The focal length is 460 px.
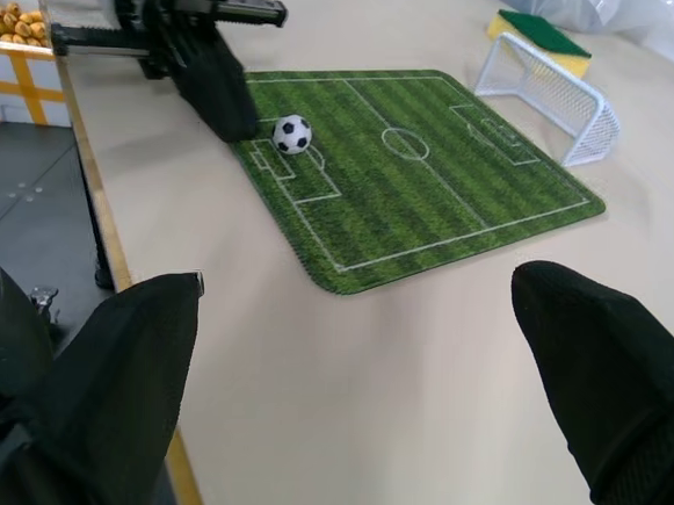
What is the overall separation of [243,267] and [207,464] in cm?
8.4

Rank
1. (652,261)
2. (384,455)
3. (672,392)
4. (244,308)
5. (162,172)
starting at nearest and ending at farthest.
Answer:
(672,392), (384,455), (244,308), (162,172), (652,261)

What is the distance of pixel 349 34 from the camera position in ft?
1.384

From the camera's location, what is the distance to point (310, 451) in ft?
0.499

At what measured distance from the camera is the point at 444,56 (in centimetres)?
44.4

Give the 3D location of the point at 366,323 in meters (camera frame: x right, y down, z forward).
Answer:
(0.013, 0.030, 0.194)

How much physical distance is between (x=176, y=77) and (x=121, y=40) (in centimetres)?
4.1

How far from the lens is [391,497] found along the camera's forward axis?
0.148 m

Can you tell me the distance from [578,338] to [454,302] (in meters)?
0.138

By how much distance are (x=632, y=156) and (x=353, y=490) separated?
38.6 centimetres

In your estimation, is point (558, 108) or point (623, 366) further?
point (558, 108)

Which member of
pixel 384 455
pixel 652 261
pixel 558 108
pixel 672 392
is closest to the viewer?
pixel 672 392

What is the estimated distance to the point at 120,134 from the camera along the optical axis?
0.801 ft

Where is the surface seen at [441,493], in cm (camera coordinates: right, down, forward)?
(3.5, 8.1, 15.2)

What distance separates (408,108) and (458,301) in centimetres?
18.2

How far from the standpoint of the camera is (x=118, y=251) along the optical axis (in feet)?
0.629

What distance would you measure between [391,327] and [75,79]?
234 mm

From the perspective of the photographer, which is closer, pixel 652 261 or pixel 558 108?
pixel 652 261

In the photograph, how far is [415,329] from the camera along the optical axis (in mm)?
198

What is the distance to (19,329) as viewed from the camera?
45.4 centimetres

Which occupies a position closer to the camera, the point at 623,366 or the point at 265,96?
the point at 623,366

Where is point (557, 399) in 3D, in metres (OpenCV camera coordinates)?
(0.042, 0.028, 0.087)

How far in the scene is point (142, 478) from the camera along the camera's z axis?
69mm
